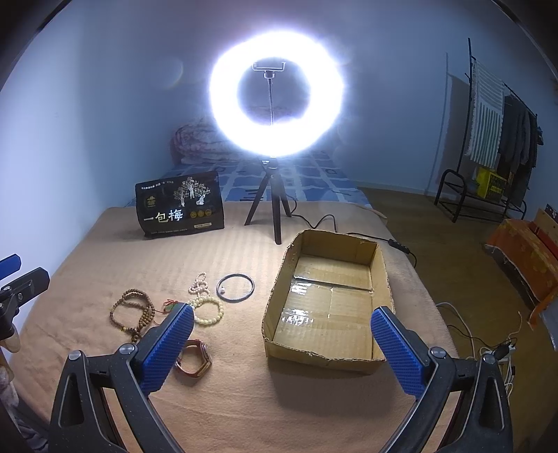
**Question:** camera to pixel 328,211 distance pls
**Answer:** 0.660 metres

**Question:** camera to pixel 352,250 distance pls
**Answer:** 0.435 metres

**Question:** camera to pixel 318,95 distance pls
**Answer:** 0.356 metres

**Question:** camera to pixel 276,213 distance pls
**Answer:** 0.512 metres

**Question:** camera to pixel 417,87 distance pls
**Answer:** 1.216 metres

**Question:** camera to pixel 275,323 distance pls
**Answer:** 0.314 metres

